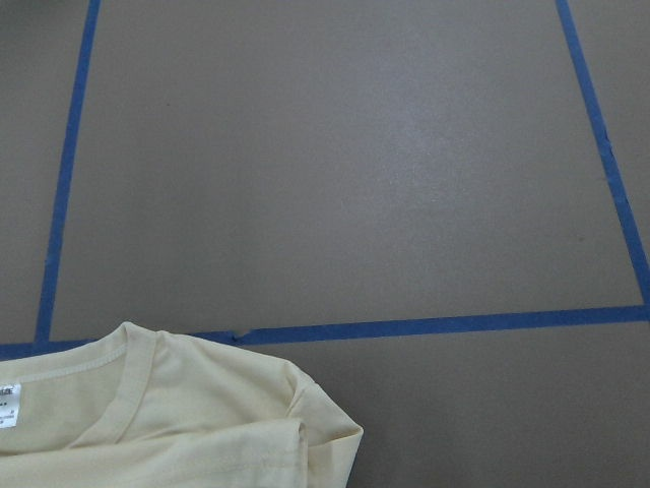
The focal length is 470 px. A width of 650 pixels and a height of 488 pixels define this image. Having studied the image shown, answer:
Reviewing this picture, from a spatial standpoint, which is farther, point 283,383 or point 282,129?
point 282,129

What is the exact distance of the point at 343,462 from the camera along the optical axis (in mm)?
268

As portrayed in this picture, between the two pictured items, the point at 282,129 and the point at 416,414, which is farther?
the point at 282,129

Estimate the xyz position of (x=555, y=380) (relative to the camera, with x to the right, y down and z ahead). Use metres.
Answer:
(0.139, 0.084, 0.285)

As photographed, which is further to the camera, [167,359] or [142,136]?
[142,136]

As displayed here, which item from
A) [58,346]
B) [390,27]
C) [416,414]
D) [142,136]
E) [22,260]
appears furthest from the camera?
[390,27]

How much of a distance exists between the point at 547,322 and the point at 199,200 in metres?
0.249

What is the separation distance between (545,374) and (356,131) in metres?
0.209

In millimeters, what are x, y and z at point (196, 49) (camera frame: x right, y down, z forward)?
(-107, -160, 388)

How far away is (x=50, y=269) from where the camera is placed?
0.324 m

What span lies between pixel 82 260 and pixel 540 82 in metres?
0.363

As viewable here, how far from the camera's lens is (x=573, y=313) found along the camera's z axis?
0.299 metres

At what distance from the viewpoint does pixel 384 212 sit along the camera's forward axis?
32.9cm

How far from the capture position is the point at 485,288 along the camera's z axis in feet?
1.006

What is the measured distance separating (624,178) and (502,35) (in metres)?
0.149

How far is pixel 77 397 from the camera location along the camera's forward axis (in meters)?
0.290

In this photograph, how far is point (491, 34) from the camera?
0.381 meters

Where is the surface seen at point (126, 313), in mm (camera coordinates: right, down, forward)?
(-132, 47, 311)

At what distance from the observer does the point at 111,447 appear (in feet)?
0.912

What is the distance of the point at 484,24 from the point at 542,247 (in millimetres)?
196

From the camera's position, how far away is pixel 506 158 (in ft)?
1.117

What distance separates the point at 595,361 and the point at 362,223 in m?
0.169

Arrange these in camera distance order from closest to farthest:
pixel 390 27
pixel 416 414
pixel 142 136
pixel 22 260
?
pixel 416 414, pixel 22 260, pixel 142 136, pixel 390 27
